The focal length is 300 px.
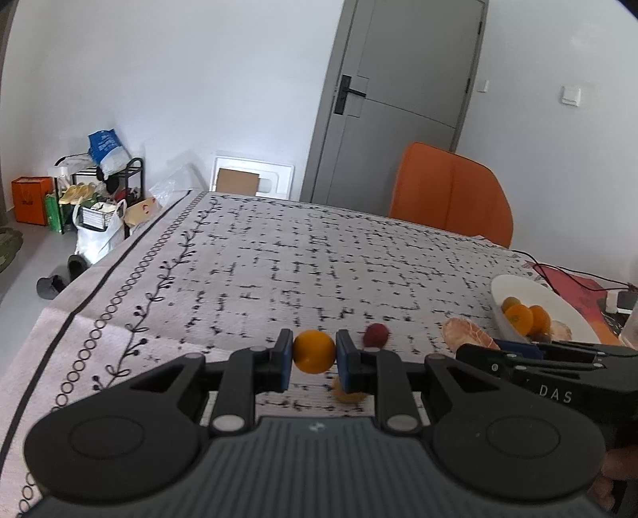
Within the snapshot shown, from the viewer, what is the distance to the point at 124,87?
51.01 inches

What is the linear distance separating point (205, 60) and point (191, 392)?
1817 millimetres

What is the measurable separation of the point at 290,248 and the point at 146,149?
1699 millimetres

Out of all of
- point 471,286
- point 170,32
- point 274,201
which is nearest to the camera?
point 471,286

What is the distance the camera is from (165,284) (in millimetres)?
256

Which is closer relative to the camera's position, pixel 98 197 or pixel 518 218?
pixel 518 218

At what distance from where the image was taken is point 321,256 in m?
0.368

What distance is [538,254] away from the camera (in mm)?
972

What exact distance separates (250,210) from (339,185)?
1.369 m

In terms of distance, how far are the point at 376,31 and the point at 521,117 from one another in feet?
3.010

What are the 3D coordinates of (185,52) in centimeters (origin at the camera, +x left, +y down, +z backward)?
(75.2, -122.9, -125.4)

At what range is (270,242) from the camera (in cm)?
37.5

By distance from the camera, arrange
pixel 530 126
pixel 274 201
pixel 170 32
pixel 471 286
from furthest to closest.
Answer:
pixel 170 32 → pixel 530 126 → pixel 274 201 → pixel 471 286

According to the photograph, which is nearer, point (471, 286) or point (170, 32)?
point (471, 286)

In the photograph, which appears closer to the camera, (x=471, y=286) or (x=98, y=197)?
(x=471, y=286)

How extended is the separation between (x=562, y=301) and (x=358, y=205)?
154.6cm

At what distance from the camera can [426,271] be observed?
390 mm

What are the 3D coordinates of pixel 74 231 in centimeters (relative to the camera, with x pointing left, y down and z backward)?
(167.3, -23.9, -153.5)

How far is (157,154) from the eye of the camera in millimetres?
1553

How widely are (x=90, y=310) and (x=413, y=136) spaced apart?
1.809 meters

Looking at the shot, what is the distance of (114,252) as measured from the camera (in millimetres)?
286

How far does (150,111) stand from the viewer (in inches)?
55.51

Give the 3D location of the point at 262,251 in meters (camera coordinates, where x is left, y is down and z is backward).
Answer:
(0.064, -0.018, -0.349)
